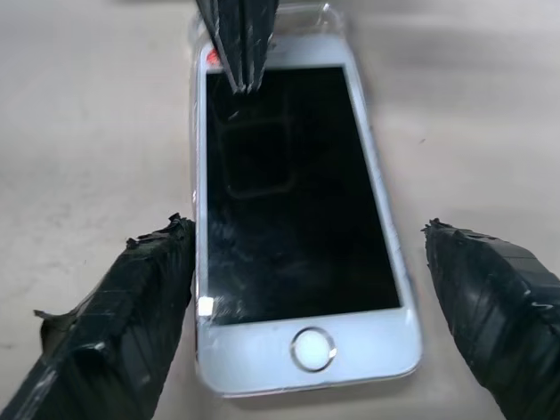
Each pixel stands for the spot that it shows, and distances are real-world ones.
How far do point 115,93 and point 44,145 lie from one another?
0.029 metres

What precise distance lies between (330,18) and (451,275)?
10.6 centimetres

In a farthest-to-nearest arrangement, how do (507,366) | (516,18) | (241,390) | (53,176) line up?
(516,18), (53,176), (241,390), (507,366)

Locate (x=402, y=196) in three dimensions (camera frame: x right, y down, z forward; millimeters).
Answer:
(39, -4, 113)

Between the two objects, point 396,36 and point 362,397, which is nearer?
point 362,397

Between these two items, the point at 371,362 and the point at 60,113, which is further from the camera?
the point at 60,113

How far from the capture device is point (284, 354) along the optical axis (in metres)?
0.086

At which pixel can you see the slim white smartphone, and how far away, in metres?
[295, 228], 0.099 metres

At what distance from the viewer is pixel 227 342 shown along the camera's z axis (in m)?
0.086

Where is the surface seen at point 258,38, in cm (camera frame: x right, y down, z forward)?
(-0.6, -5.2, 10.6)

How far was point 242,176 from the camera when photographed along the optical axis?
103mm

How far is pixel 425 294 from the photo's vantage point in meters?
0.102

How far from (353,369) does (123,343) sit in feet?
0.179

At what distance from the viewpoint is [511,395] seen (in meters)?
0.062

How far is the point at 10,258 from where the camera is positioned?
10.0 centimetres

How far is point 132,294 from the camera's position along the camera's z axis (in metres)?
0.063

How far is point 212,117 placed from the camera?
0.109 metres
